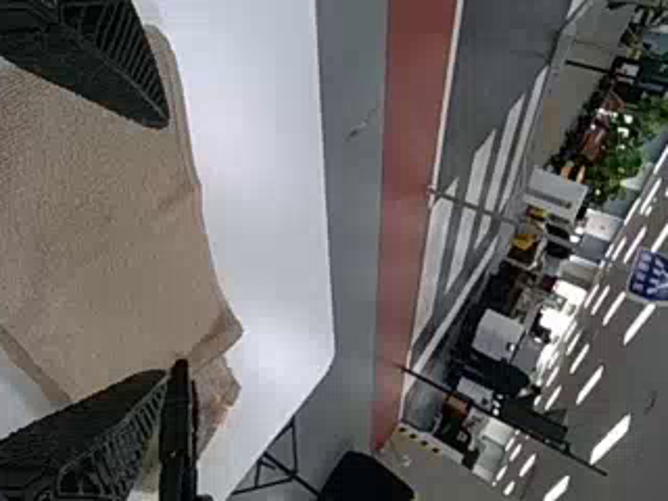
The range offset of the spot at pixel [520, 113] beyond the spot at pixel [332, 249] is 2.71 m.
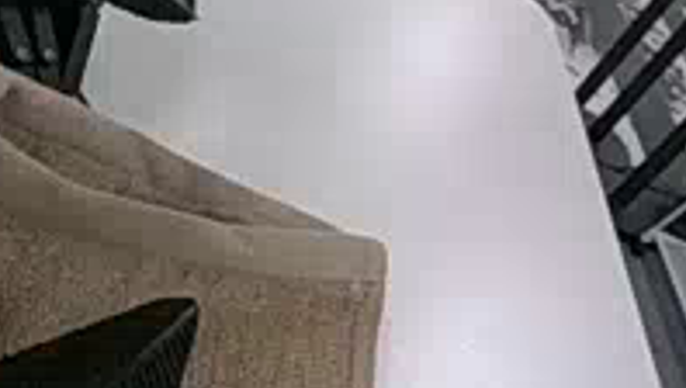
The range offset of the spot at pixel [604, 119] beyond the spot at pixel [220, 64] is 1.92 m.
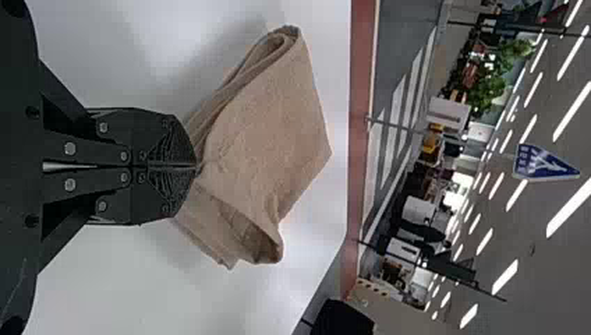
The range offset of the spot at pixel [416, 95] beyond the spot at pixel [467, 277] is 1.52 m.
